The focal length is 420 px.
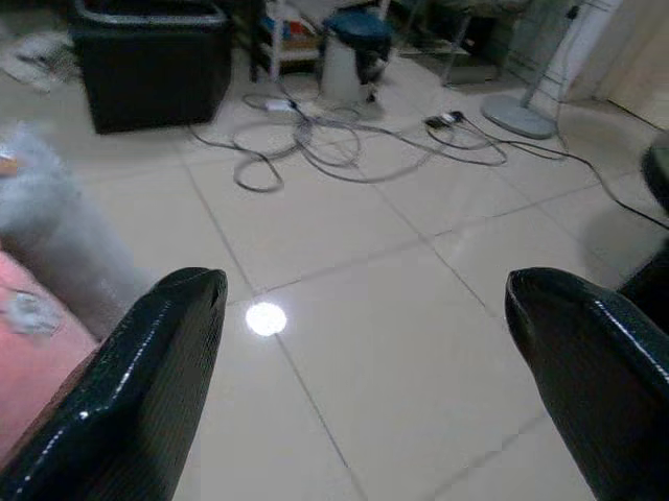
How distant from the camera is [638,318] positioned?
2.72 inches

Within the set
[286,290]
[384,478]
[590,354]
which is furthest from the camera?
[286,290]

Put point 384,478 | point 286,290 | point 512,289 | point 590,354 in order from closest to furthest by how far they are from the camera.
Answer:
point 590,354 → point 512,289 → point 384,478 → point 286,290

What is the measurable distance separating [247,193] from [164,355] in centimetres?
122.3

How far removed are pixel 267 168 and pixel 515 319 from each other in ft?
4.294

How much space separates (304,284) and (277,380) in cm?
25.6

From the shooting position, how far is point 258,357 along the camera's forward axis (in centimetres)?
90.3

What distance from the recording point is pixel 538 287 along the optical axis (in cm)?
8.8

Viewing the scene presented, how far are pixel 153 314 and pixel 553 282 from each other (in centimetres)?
7.5

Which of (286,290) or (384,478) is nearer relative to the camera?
(384,478)

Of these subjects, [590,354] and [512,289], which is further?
[512,289]

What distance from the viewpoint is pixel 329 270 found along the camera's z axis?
3.594 feet

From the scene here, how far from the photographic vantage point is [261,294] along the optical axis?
3.311 feet

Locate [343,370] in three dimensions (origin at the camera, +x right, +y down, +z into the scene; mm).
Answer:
(21, 267, 913)

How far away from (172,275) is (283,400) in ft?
2.689

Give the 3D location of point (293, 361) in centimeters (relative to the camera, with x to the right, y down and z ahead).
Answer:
(-8.7, 24.7, 90.8)

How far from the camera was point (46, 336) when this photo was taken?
22.47 inches

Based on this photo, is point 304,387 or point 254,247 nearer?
point 304,387

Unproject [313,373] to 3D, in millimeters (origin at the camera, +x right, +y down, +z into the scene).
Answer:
(-44, 269, 899)

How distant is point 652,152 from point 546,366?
125.8 cm

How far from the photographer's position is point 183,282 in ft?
0.272

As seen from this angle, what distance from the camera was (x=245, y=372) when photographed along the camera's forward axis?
34.48 inches

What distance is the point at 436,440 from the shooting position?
0.845 meters
